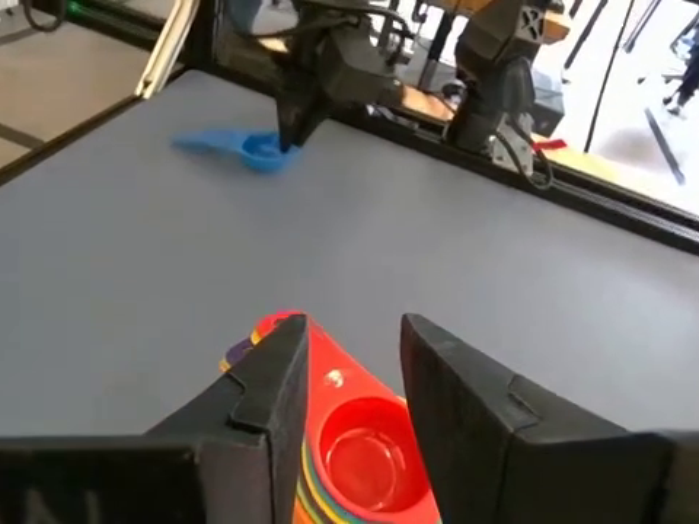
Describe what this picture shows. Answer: A robot gripper's dark jaws are over a stack of colorful measuring cups with a red one on top, while another robot arm is at a blue scoop across a gray table.
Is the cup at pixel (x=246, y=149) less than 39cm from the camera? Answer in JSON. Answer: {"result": false}
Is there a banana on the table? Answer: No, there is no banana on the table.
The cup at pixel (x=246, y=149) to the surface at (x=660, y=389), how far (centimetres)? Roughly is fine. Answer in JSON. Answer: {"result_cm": 46}
